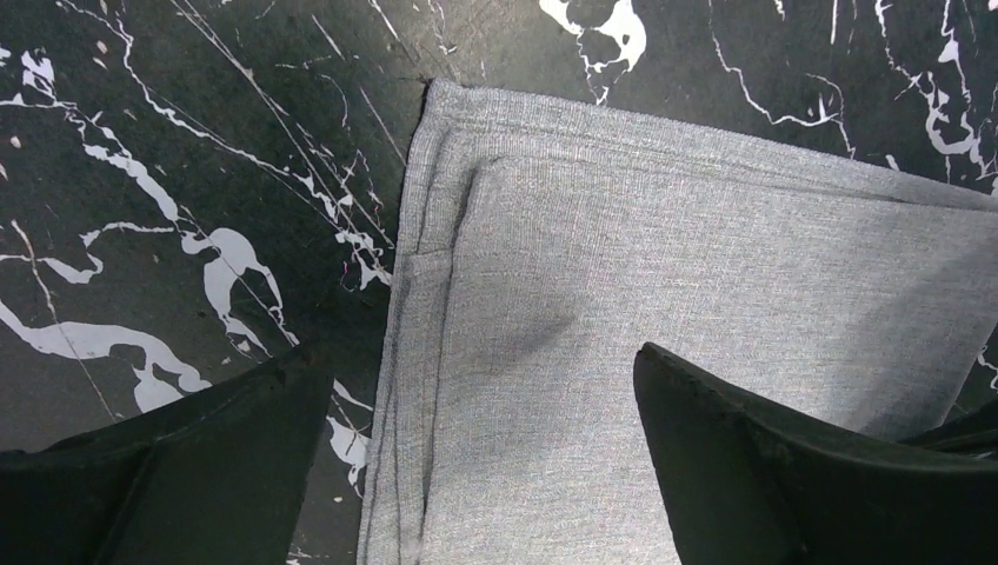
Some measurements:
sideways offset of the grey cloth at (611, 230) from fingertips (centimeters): 4 right
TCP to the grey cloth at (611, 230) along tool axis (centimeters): 4
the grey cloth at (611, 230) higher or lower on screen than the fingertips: higher
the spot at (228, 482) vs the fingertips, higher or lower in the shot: lower
